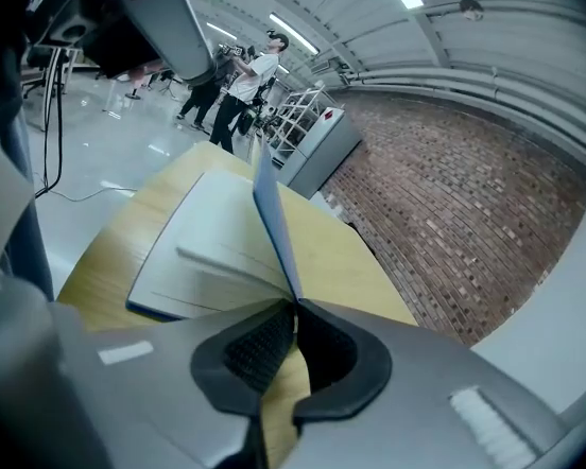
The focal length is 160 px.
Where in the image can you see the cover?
[273, 224]

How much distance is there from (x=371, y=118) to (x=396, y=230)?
9.180m

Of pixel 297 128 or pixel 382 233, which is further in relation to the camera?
pixel 297 128

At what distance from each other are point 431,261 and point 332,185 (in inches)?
316.63

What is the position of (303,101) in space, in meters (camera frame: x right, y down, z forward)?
(1.140, -15.690, 15.186)

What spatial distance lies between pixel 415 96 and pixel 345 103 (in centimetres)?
792.2

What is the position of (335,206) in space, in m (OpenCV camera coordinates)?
(2.868, -1.856, 10.287)

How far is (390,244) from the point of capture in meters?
6.806

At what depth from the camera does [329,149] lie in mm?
9811

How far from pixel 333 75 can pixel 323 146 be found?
1259.9 cm

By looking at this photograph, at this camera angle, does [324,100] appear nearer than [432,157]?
No

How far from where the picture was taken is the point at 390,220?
278.74 inches

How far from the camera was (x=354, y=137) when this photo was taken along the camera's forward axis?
31.136 ft

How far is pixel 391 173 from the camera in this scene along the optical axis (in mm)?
7537

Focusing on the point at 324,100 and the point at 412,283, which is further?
the point at 324,100

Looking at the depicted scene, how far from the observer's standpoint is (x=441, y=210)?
5.202 m

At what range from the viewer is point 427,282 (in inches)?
201.40

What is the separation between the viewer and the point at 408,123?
702.4 centimetres
